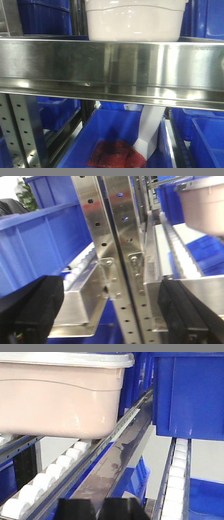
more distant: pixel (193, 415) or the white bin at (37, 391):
Pixel (193, 415)
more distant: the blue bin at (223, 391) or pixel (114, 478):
The blue bin at (223, 391)
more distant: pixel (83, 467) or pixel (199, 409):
Pixel (199, 409)
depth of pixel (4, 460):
527 millimetres
